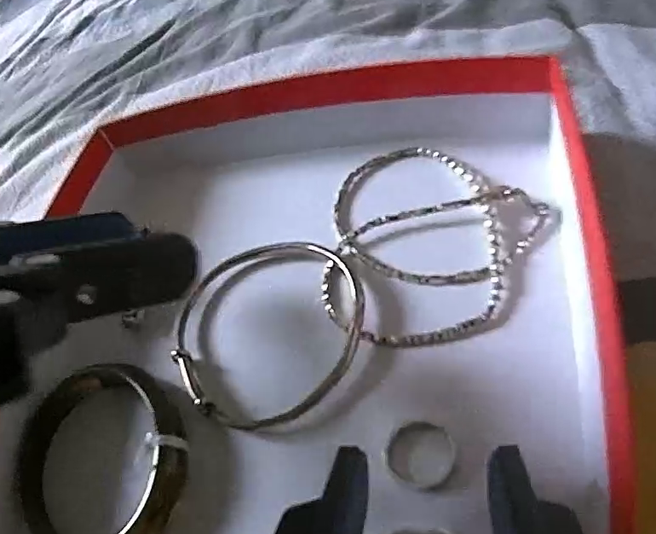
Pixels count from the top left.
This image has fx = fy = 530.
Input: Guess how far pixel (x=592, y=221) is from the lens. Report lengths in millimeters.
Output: 121
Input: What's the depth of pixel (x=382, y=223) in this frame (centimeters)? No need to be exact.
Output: 19
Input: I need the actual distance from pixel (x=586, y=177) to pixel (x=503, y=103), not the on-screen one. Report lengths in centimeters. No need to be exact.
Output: 7
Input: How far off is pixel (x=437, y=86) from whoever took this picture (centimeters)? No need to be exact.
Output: 19
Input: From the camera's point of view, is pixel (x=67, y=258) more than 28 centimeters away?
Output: Nope
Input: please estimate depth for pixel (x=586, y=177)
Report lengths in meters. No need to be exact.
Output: 0.13
